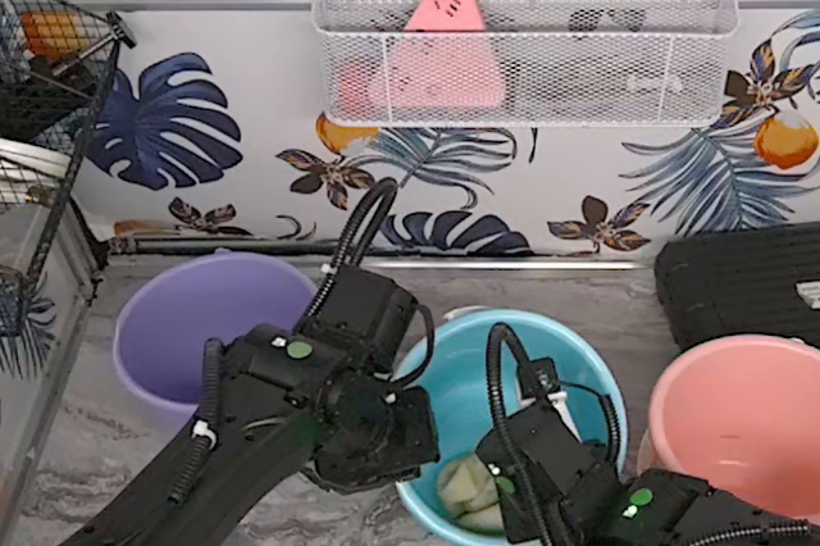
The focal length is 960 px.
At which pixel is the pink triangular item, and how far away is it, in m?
(445, 62), 0.890 m
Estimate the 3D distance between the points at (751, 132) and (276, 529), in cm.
69.8
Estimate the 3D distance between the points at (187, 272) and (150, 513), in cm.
54.6
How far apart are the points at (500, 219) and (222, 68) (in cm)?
38.4
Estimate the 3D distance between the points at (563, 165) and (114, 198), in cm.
58.0
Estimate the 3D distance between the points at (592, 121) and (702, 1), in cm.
16.2
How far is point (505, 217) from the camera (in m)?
1.23
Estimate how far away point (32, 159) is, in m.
0.84
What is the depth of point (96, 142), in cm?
113.6
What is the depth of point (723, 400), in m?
0.89
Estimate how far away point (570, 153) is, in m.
1.14
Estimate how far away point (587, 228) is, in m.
1.24
